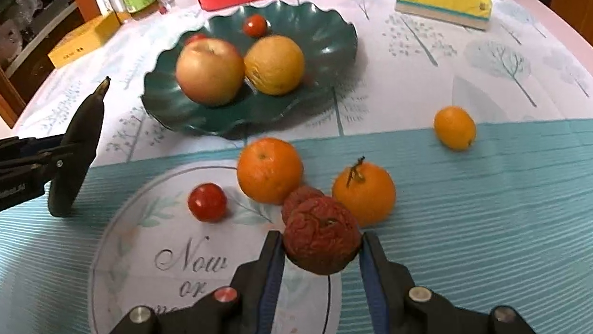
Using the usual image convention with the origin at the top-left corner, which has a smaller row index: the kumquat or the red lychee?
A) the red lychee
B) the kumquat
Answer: B
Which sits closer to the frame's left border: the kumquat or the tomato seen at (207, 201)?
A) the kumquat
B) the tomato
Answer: B
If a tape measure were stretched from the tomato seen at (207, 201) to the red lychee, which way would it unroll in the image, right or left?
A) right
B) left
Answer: A
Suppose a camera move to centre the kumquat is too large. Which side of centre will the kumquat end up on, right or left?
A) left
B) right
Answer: A
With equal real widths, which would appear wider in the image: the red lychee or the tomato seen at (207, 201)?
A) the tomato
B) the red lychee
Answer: B
